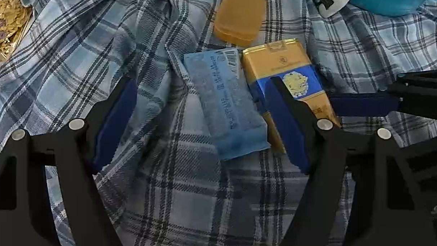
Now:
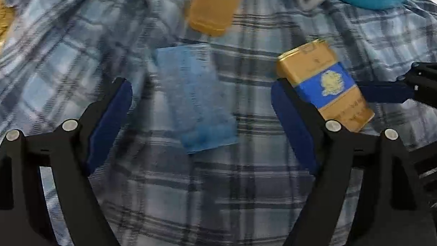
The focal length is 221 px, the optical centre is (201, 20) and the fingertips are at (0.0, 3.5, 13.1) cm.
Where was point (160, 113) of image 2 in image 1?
[192, 118]
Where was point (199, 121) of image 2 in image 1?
[232, 126]
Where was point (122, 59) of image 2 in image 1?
[145, 62]
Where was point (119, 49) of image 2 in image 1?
[142, 52]
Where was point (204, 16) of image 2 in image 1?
[229, 21]
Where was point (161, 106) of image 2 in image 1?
[193, 111]
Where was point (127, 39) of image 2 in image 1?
[150, 43]
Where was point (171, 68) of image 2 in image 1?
[201, 74]
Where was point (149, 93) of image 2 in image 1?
[174, 97]
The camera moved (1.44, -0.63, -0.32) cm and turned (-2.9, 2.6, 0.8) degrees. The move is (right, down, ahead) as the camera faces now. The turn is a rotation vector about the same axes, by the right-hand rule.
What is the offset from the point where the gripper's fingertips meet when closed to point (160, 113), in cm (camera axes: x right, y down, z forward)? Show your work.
Same point in image 1: (192, 118)
Lens distortion: too large to triangulate
Depth by eye ≈ 13.7 cm
Right of the camera ≈ -2.7 cm
Down from the camera ≈ 6.2 cm
Offset = (right, down, depth) − fingertips = (-2.7, 6.2, 13.7) − (0.0, 3.5, 13.1) = (-2.7, 2.7, 0.6) cm
Between the fingers? no
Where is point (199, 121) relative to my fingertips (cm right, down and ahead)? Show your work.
Same point in image 1: (232, 126)
Lens distortion: too large to triangulate
Depth by eye ≈ 14.5 cm
Right of the camera ≈ -0.2 cm
Down from the camera ≈ 7.1 cm
Offset = (right, down, depth) − fingertips = (-0.2, 7.1, 14.5) − (0.0, 3.5, 13.1) = (-0.2, 3.6, 1.4) cm
Between the fingers? no
